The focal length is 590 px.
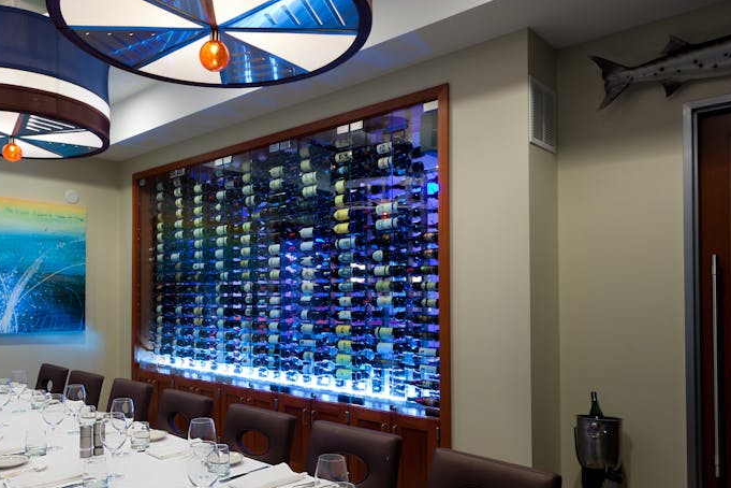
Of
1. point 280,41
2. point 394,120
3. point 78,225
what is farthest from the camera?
point 78,225

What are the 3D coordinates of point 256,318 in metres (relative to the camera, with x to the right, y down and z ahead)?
(-0.85, 0.57, 4.38)

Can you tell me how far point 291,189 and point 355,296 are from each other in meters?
0.97

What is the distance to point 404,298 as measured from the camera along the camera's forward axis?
3539mm

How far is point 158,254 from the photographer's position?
535cm

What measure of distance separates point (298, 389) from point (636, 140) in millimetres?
2492

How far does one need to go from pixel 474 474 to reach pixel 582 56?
8.02 feet

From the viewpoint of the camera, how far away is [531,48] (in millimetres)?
3250

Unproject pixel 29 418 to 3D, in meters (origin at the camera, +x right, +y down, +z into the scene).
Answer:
(-1.71, 0.88, 2.74)

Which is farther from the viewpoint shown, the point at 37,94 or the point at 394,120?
the point at 394,120

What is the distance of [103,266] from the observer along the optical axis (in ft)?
18.4

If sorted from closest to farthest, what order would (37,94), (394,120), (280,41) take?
(280,41) → (37,94) → (394,120)

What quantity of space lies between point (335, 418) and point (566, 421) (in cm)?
134

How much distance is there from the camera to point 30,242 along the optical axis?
4973 mm

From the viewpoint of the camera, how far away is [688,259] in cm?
305

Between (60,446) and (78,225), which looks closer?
(60,446)

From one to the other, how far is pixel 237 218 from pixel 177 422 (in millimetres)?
1739

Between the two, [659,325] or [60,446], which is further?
[659,325]

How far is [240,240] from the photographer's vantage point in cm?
455

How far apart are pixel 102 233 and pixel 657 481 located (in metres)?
4.98

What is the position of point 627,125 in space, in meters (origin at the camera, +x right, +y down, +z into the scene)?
(1.31, -0.60, 3.28)

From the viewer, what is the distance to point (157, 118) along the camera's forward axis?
467 cm

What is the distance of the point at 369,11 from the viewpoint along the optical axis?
5.64 ft
